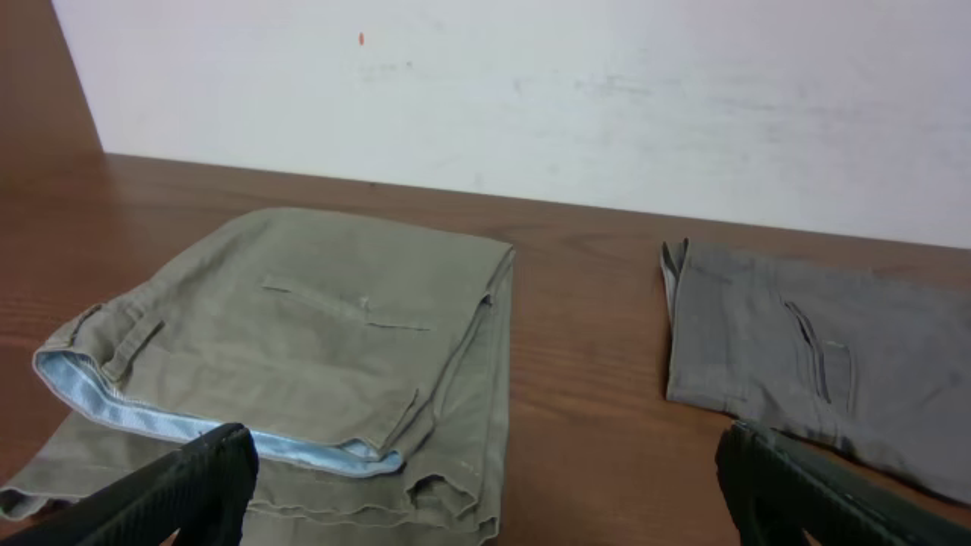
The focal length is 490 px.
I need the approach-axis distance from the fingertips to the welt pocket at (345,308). Estimated 0.231 metres.
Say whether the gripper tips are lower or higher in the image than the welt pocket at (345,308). The gripper tips are lower in the image.
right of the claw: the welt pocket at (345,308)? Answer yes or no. No
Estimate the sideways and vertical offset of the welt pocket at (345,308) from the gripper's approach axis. Shift 0.102 metres left and 0.103 metres down.
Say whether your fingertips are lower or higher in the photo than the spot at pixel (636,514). In the photo, the fingertips appear higher than the spot at pixel (636,514).
